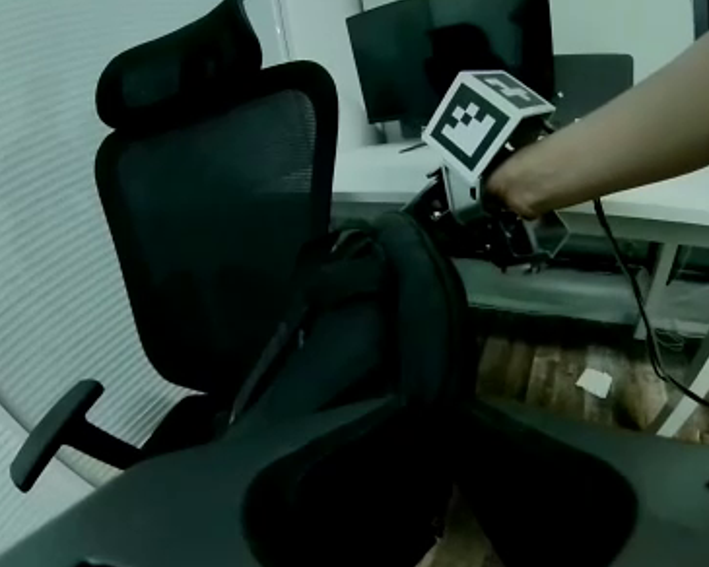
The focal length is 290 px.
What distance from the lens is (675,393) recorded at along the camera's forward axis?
1.536ft

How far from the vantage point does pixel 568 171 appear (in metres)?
0.157

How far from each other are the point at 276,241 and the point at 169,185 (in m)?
0.226

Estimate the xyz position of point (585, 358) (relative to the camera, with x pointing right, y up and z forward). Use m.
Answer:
(0.907, -0.331, 0.945)

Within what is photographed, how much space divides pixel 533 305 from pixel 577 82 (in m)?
0.998

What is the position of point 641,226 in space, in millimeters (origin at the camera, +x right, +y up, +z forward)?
(400, 74, 286)

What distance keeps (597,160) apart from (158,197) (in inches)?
24.16

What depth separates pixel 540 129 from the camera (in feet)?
0.637

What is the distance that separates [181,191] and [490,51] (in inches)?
32.10

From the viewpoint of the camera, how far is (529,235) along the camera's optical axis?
8.88 inches

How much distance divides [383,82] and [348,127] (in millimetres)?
364

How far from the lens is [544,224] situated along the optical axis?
235 millimetres

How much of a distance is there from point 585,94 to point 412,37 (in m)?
0.562

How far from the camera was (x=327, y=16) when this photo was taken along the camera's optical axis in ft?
3.130

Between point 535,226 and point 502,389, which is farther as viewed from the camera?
point 502,389

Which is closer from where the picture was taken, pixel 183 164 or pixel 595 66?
pixel 183 164

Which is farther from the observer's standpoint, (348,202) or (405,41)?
(405,41)

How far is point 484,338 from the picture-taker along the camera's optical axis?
1.229 metres

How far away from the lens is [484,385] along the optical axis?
1042 mm

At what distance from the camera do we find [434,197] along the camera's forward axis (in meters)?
0.267

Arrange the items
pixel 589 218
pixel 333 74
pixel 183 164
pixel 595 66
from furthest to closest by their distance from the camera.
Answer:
pixel 333 74 > pixel 595 66 > pixel 183 164 > pixel 589 218

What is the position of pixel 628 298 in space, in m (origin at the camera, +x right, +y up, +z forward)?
(1.218, -0.099, 0.974)

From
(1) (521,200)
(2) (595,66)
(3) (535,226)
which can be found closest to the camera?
(1) (521,200)
